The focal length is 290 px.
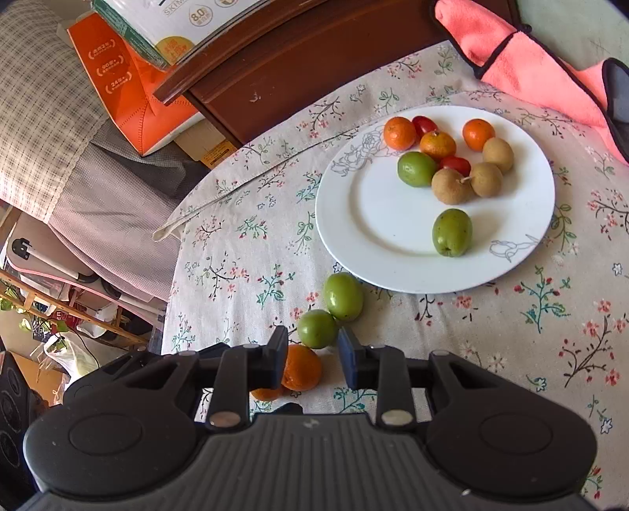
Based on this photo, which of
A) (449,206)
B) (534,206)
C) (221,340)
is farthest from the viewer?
(221,340)

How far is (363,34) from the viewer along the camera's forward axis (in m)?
0.255

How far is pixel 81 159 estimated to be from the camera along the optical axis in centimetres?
39.1

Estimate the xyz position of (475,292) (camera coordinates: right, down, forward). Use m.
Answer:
(0.107, 0.019, 0.168)

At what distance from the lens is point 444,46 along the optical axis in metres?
0.248

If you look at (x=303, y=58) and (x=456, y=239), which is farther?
(x=303, y=58)

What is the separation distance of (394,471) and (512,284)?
0.540ft

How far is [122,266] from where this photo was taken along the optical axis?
55.3 centimetres

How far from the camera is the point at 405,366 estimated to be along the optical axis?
82mm

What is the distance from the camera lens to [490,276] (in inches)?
6.03

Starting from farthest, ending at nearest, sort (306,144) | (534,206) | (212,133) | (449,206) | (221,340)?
(212,133) > (306,144) > (221,340) > (449,206) > (534,206)

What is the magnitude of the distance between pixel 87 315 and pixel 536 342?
3.157 feet

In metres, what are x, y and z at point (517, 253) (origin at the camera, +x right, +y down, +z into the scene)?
(0.130, -0.006, 0.149)

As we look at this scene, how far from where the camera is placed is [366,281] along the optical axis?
19.4 cm

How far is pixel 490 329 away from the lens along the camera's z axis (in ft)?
0.499

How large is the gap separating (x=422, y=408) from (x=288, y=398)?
0.339 ft

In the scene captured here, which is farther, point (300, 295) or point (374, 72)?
point (374, 72)

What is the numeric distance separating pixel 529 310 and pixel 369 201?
0.514 feet

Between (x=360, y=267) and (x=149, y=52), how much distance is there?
40.3 centimetres

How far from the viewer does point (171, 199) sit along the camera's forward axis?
1.714 feet

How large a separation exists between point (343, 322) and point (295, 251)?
3.53 inches

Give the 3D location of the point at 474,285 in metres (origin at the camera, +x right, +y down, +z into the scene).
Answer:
(0.099, 0.013, 0.156)
